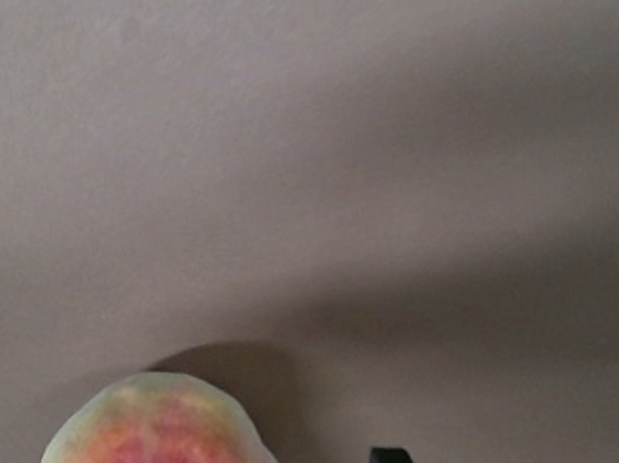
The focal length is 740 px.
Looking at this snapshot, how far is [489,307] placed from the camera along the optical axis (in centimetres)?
24.0

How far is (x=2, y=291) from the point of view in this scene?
0.26 m

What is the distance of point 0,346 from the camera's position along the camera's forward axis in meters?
0.27

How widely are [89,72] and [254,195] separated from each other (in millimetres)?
68

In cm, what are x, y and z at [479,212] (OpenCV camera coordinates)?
(5.1, -0.6, 23.2)

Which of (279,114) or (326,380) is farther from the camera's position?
(326,380)

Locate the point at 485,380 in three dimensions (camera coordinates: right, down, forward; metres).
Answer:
(0.055, 0.048, 0.246)

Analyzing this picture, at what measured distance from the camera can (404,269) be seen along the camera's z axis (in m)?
0.24

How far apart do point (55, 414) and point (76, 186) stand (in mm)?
90

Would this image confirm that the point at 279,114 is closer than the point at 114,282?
Yes

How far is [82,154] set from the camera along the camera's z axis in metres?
0.24

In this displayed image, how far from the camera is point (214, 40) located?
22.7cm

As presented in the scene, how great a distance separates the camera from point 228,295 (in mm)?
249

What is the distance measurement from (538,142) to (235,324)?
11.2 cm

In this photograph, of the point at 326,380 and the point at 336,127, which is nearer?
the point at 336,127

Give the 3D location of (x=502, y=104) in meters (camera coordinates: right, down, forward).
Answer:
(0.056, -0.038, 0.223)

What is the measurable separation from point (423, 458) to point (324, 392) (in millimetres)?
39

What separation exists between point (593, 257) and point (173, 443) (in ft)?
0.44

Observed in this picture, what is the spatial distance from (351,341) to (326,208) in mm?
45

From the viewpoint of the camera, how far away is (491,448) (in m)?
0.25

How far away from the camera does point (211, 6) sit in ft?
0.74
